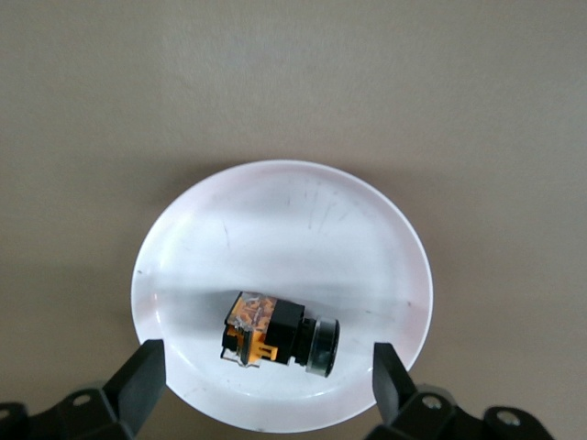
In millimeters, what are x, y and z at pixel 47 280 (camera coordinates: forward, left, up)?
(230, 163, -39)

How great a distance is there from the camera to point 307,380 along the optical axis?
0.819 feet

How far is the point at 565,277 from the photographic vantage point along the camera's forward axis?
237mm

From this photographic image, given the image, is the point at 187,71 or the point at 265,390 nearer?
the point at 187,71

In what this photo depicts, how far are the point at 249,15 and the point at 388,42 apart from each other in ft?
0.257

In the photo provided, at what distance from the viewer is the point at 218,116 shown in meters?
0.207

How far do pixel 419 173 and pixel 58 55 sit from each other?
21.9cm

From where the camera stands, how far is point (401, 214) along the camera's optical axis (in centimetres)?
20.5

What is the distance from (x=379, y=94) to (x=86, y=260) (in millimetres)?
209

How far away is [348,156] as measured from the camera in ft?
0.703

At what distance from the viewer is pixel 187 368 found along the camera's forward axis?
239mm

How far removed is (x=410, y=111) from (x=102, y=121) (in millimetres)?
180

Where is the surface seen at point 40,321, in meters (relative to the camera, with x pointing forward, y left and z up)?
(0.237, 0.172, -0.067)

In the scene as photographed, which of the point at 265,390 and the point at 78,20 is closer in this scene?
the point at 78,20

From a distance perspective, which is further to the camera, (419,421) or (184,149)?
(184,149)

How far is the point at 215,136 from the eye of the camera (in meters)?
0.209

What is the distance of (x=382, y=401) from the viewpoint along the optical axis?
0.131 m
